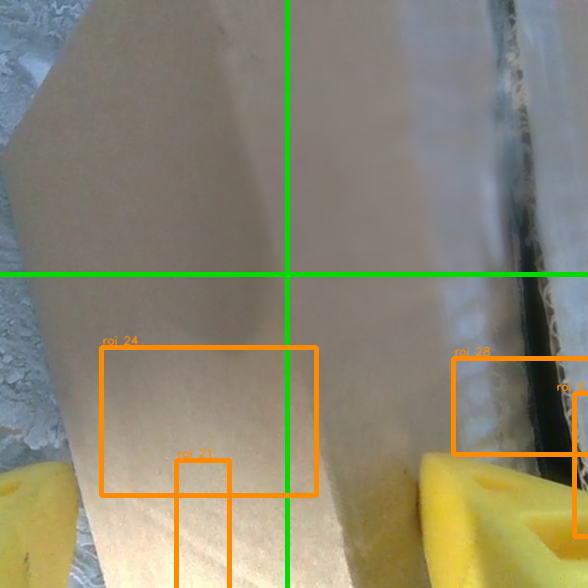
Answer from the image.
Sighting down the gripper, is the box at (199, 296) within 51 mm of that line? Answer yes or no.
yes

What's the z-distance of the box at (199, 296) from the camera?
about 98 mm

